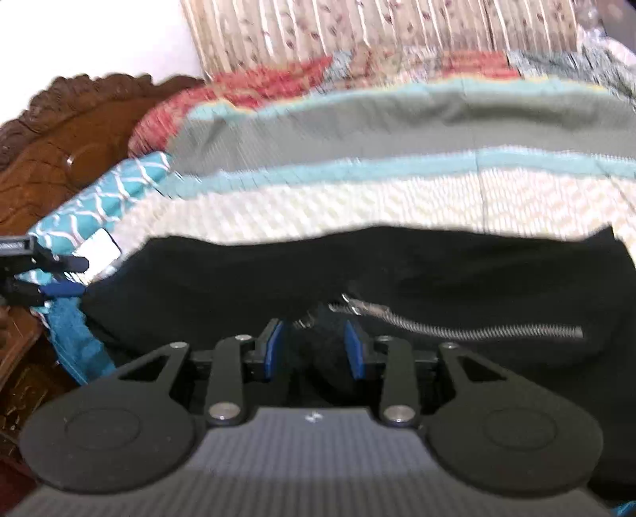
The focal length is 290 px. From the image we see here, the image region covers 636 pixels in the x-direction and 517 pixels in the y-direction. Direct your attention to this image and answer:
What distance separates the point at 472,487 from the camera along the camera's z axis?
0.032 meters

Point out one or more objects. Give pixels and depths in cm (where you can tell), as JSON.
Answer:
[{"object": "curtain", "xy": [357, 28], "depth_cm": 101.2}, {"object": "carved wooden headboard", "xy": [59, 143]}, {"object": "silver zipper", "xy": [466, 335]}]

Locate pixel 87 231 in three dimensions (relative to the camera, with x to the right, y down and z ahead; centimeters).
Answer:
(-59.1, -6.4, 61.5)

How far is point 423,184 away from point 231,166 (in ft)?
1.653

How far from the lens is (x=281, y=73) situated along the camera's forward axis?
103.5 cm

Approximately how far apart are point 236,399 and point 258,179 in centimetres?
58.8

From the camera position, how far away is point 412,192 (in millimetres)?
387

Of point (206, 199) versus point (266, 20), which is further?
point (266, 20)

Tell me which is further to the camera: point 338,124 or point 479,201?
point 338,124

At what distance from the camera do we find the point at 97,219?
0.644 meters

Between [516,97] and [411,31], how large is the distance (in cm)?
82.1

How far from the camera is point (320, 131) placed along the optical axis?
0.665 metres

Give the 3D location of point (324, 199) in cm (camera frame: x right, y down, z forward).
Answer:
(1.8, -8.7, 44.9)

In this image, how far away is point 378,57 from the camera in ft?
2.838

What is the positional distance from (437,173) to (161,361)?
43.7 cm

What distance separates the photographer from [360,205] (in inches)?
15.77

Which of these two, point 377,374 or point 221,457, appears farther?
point 377,374

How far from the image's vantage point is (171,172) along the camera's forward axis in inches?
32.73
